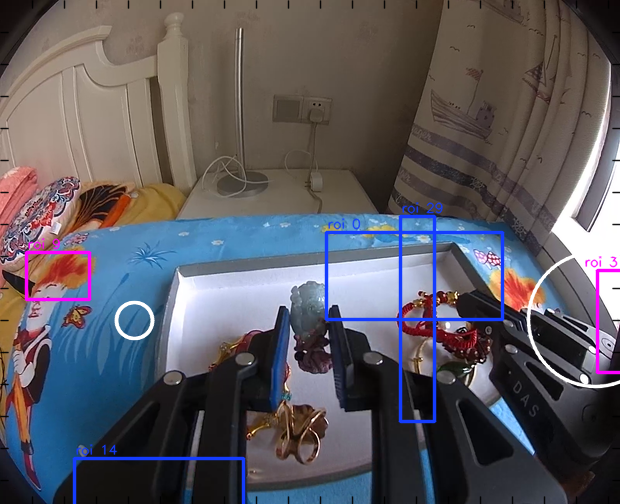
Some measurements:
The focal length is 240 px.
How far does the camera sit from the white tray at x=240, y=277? 0.201 metres
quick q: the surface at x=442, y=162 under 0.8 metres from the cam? yes
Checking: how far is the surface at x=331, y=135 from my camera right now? 0.691 metres
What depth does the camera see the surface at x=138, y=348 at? 0.151 metres
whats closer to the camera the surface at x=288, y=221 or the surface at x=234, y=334 the surface at x=234, y=334
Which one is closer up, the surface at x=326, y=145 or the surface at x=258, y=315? the surface at x=258, y=315
